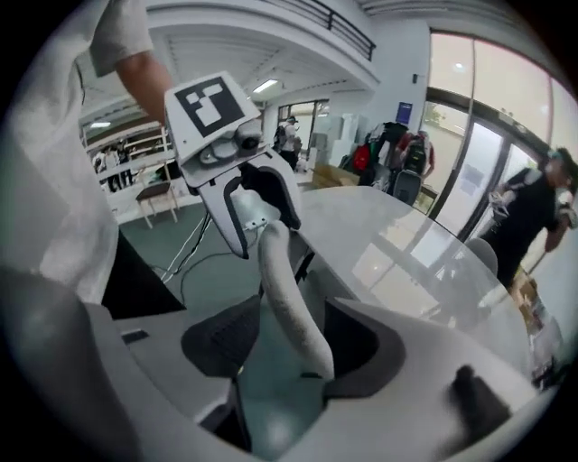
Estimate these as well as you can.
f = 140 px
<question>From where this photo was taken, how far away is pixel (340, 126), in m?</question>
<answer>~2.70 m</answer>
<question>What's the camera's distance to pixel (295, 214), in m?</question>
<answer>~0.17 m</answer>
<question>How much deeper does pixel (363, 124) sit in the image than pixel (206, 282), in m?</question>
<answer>~1.52 m</answer>
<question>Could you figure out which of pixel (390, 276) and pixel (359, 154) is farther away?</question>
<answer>pixel (359, 154)</answer>
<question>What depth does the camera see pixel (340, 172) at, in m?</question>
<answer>~2.58 m</answer>
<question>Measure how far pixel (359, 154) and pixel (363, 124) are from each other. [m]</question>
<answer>~0.82 m</answer>
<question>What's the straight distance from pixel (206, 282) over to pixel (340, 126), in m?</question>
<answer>~3.87 m</answer>
